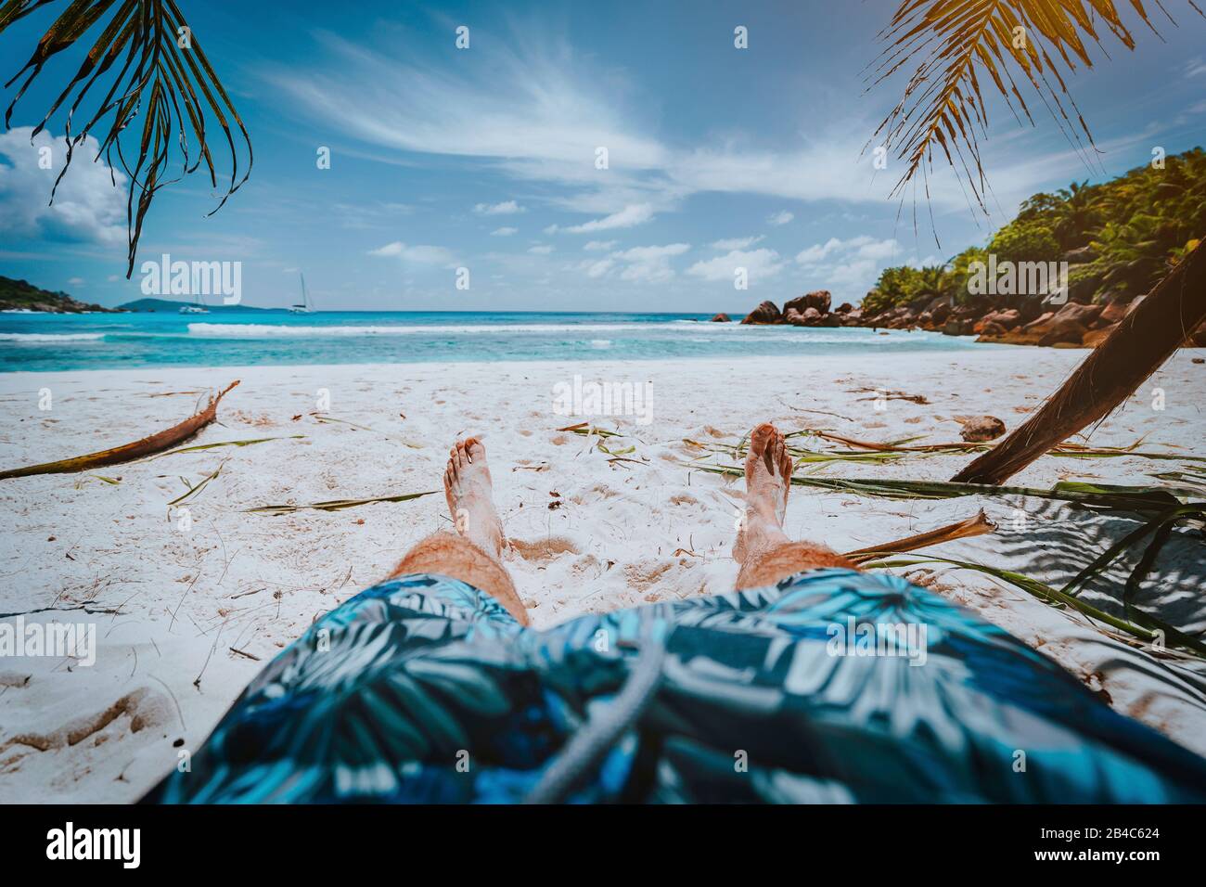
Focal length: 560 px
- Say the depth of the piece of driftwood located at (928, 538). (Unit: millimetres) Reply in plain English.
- From the lens, the piece of driftwood located at (928, 538) is about 1197 millimeters away.
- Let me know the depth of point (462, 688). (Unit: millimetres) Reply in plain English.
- The camera sees point (462, 688) at a depth of 554 millimeters.
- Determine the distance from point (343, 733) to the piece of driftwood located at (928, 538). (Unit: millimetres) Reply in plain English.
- The estimated distance from the piece of driftwood located at (928, 538) to point (343, 733) is 1151 millimeters.
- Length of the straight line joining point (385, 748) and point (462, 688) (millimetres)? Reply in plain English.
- As the crow flies, point (385, 748) to point (462, 688) is 84 millimeters.
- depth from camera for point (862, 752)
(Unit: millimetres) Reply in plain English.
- Point (862, 752) sits 519 millimeters from the camera.
